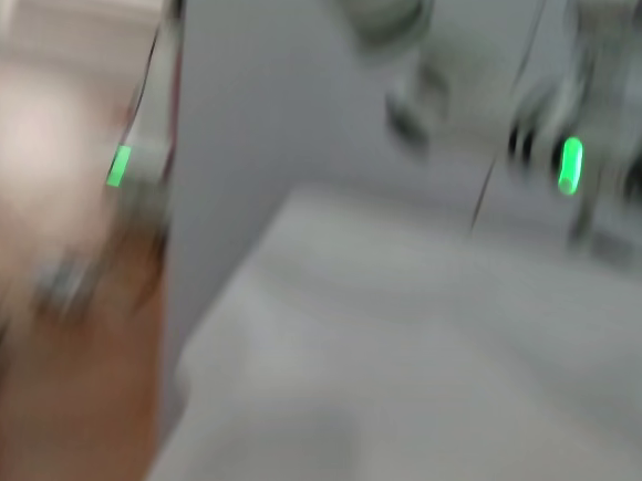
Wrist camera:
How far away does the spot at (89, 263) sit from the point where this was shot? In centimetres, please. 195 centimetres
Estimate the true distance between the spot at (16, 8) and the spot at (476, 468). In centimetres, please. 417 centimetres
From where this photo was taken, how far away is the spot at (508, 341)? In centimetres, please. 55 centimetres
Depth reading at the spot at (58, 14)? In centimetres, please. 391 centimetres
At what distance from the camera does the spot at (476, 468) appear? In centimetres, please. 41 centimetres
